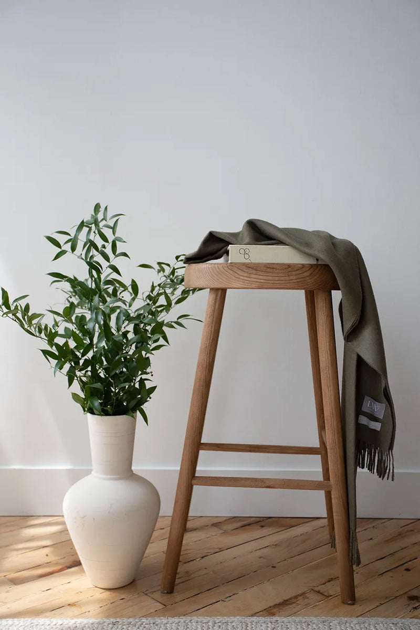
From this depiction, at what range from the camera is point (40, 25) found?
5.05 ft

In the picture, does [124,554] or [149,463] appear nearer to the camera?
[124,554]

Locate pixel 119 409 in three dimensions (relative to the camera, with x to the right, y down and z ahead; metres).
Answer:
(-0.19, 0.20, 1.19)

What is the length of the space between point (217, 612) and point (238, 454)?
539 mm

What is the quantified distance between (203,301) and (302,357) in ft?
1.07

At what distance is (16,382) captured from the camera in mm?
1590

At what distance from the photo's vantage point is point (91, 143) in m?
1.56

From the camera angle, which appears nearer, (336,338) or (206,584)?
(206,584)

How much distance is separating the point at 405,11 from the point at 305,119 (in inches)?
15.9

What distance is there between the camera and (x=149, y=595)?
1157mm

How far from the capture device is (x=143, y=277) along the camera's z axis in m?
1.58

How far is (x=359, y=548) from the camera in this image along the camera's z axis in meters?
1.38

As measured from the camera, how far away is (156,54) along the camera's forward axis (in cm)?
155

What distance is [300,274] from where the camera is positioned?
1.08 metres

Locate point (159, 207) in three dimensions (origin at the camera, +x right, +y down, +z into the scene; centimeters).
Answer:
(-14, -30, 157)

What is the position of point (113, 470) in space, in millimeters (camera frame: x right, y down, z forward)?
(-206, 332, 1180)

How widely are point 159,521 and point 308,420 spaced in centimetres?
51

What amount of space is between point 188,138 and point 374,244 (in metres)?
0.61

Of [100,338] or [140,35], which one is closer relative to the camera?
[100,338]

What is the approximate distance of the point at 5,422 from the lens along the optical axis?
1592mm

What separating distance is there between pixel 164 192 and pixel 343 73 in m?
0.60
